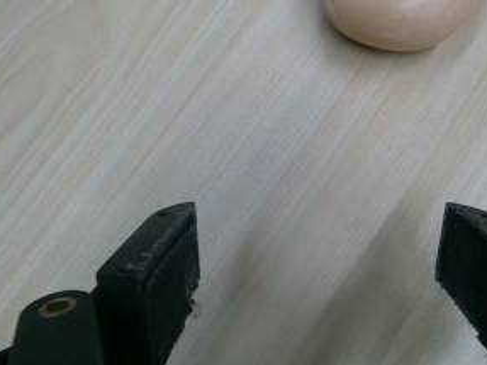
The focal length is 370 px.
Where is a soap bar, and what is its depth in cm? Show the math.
Pixel: (391, 24)
Opposite edges: (333, 25), (459, 25)
Apparent size = 459 - 333 = 126 px
Real size ≈ 4.2 cm
Depth = focal length · real size / apparent size = 370 · 4.2 / 126 = 12.3 cm
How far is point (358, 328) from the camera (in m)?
0.120
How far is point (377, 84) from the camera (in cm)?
13.5
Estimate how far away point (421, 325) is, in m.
0.119
